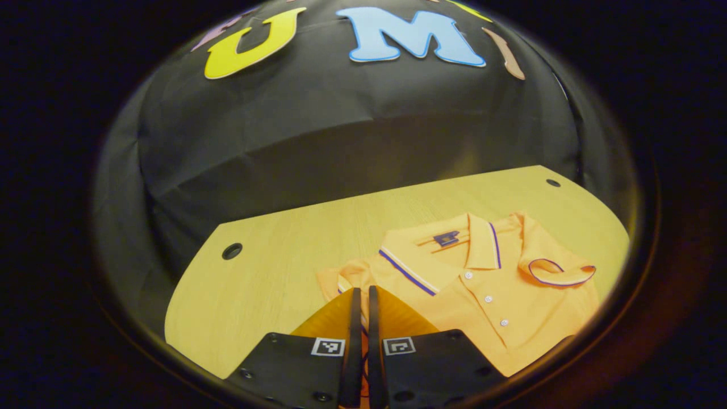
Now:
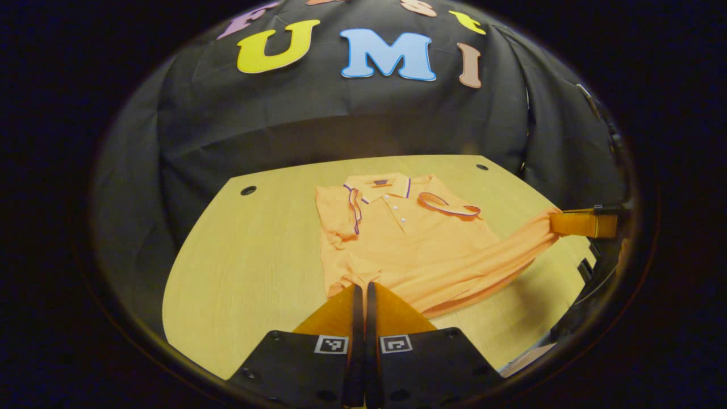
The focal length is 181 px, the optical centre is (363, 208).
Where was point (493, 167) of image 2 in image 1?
[563, 181]
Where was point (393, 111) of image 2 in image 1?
[439, 110]
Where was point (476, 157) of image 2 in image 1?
[540, 169]
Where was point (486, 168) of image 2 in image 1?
[557, 184]
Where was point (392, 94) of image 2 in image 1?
[433, 84]
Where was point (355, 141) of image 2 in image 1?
[388, 161]
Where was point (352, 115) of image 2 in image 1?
[379, 119]
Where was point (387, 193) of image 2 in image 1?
[468, 267]
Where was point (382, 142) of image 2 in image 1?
[429, 159]
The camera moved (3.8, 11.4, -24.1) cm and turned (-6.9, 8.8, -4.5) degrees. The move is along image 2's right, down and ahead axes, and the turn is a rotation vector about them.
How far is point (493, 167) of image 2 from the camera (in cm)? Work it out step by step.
Same point in image 1: (563, 181)
Lens distortion: too large to triangulate
Depth ≈ 63.0 cm
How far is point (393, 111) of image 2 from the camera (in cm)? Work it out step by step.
Same point in image 1: (439, 110)
Lens distortion: too large to triangulate
Depth ≈ 58.1 cm
